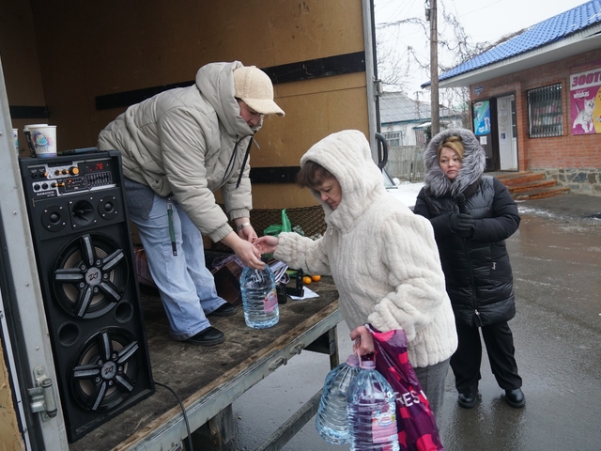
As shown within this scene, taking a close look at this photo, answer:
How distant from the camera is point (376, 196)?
6.54 ft

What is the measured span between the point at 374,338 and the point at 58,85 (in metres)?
4.38

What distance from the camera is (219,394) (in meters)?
1.99

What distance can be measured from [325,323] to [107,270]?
4.30ft

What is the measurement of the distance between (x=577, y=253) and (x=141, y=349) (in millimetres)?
7122

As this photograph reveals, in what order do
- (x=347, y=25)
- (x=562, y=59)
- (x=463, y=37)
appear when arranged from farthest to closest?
(x=463, y=37) > (x=562, y=59) > (x=347, y=25)

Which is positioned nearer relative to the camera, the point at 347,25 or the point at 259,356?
the point at 259,356

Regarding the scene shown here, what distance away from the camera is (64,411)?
5.57 feet

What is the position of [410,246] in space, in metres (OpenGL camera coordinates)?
(0.40, -0.08, -1.82)

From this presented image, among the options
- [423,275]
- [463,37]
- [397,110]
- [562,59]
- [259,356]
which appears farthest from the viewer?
[397,110]

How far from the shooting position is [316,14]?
11.0 feet

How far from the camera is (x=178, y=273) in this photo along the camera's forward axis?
2.64 m

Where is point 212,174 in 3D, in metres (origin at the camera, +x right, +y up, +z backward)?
(-0.47, 0.27, -2.68)

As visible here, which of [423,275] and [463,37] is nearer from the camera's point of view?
[423,275]

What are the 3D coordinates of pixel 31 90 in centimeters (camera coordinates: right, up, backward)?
(-262, 131, -485)

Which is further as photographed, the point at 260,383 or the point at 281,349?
the point at 260,383

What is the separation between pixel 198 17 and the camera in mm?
3890

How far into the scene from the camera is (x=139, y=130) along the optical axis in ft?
8.46

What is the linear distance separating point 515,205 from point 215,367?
2155mm

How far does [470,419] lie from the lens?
11.0 ft

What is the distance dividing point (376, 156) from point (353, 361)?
1694mm

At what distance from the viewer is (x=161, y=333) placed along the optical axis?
2777 mm

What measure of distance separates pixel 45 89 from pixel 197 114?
3.33 m
